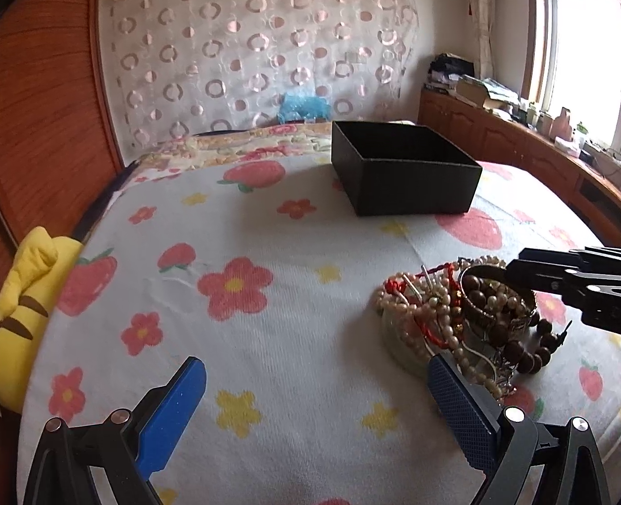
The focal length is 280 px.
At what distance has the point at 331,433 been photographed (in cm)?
11.4

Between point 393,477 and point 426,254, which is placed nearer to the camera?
point 393,477

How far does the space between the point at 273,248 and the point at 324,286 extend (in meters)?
0.056

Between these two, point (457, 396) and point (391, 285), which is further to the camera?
point (391, 285)

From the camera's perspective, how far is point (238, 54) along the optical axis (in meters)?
1.529

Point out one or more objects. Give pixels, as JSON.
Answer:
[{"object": "yellow plush toy", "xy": [23, 307]}]

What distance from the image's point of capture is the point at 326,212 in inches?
9.99

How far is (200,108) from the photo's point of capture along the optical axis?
172.8cm

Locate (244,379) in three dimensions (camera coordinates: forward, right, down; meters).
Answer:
(0.136, -0.037, 0.069)

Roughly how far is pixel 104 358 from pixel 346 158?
0.878ft

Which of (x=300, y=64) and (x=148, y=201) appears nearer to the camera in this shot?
(x=148, y=201)

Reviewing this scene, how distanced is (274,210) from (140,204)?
178mm

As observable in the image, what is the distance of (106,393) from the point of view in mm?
120

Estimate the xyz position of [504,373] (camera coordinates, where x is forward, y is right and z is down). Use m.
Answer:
(0.122, 0.116, 0.069)

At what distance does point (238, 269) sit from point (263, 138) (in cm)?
119.0

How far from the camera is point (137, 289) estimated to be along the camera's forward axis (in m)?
0.186

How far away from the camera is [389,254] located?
211 millimetres

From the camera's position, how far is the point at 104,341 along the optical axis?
149mm
